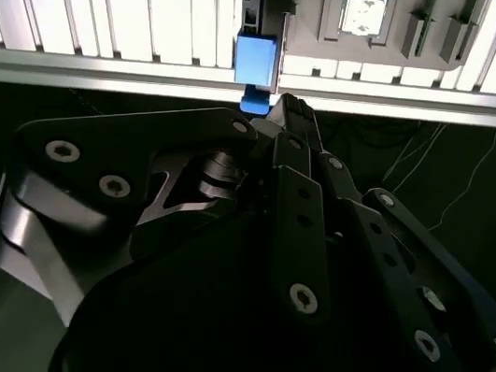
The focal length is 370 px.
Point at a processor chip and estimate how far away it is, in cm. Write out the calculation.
Location: (363, 9)
Opposite edges: (343, 9), (383, 17)
Span in the image = √((383 - 343)² + (17 - 9)²) = 41 px
True span ≈ 3.5 cm
Depth = focal length · true span / span in the image = 370 · 3.5 / 41 = 31.6 cm
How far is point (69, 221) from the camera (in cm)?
7.0
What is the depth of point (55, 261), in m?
0.071
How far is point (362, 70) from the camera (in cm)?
36.1
